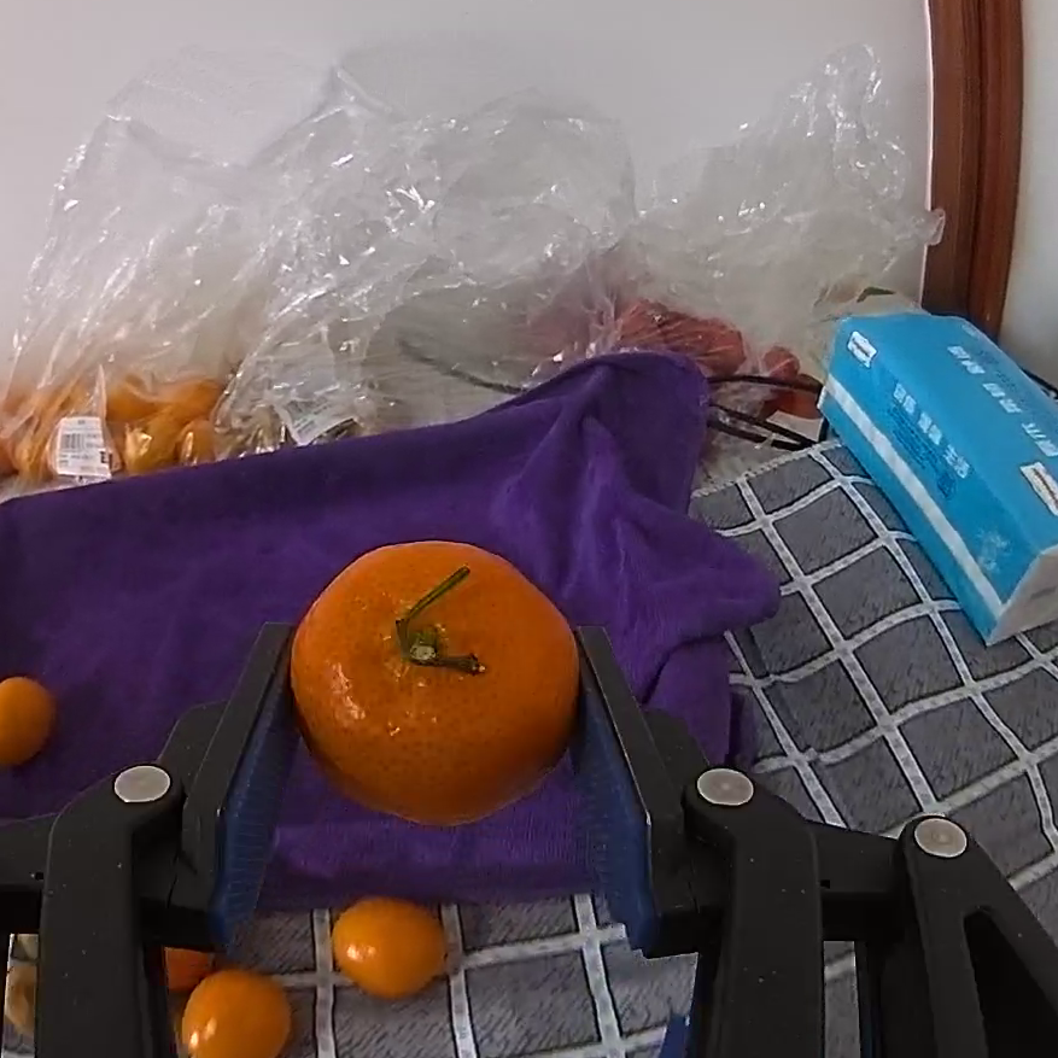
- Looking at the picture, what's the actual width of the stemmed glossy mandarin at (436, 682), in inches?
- approximately 1.6 in
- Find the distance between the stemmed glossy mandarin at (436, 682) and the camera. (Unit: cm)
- approximately 9.2 cm
